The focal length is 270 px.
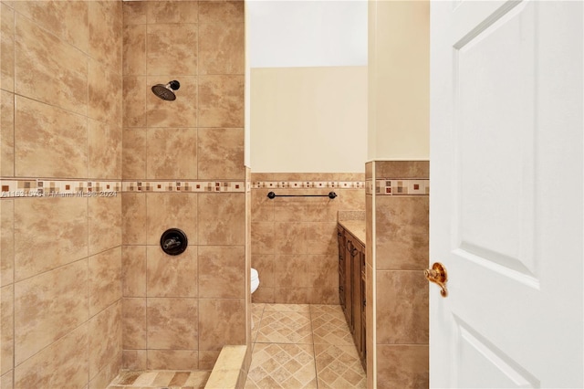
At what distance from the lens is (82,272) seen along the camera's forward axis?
4.66 ft

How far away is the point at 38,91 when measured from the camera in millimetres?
1175

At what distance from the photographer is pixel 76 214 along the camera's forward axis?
138cm

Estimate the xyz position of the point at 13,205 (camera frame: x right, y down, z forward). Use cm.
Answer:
(-113, 5, 109)

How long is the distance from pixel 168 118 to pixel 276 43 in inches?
54.4

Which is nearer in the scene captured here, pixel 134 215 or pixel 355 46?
pixel 134 215

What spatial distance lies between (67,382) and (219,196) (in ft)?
3.90

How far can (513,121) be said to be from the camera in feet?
1.83

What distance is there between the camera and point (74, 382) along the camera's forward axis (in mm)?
1368

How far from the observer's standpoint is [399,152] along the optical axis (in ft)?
4.58

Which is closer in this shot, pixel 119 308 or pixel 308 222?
pixel 119 308

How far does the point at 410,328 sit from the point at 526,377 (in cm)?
94

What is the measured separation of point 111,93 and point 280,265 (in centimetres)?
215

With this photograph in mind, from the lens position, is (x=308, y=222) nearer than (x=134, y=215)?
No

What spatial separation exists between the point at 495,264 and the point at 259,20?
2.33 metres

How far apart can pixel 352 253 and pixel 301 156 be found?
4.28 feet

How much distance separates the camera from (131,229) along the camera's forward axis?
1.75 metres

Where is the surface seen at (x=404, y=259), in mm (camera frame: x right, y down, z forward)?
(586, 339, 1396)

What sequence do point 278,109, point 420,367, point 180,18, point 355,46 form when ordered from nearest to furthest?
point 420,367, point 180,18, point 355,46, point 278,109

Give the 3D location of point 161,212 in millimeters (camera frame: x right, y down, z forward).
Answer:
(-843, 115, 1739)

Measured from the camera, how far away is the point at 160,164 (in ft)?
5.68

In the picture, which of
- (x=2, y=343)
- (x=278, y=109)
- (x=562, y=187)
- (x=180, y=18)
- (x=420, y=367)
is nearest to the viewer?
(x=562, y=187)

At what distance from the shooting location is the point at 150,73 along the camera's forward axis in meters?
1.72
